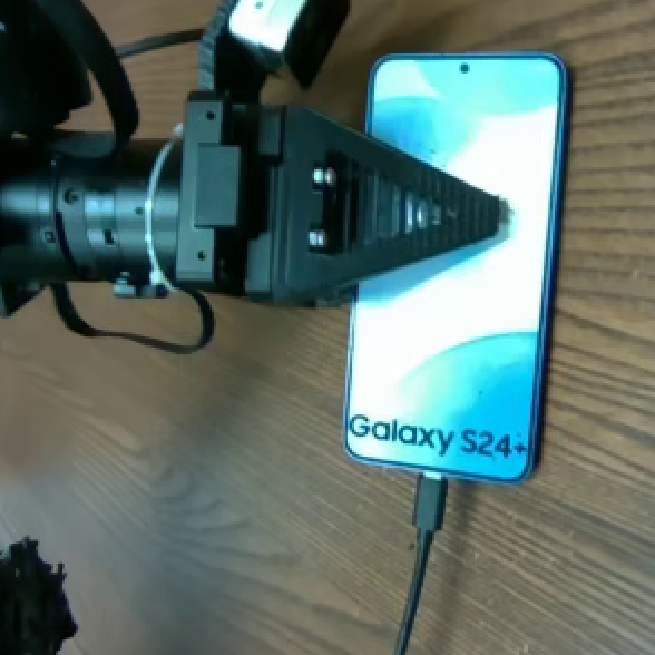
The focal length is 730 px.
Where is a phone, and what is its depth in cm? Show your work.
Location: (446, 359)
Edges: (438, 471), (473, 54)
Size in the image = √((473 - 438)² + (471 - 54)²) = 418 px
Real size ≈ 16.2 cm
Distance = focal length × real size / size in the image = 730 × 16.2 / 418 = 28.3 cm
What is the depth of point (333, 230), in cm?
24.9
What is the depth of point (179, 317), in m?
0.471
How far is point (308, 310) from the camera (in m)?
0.373
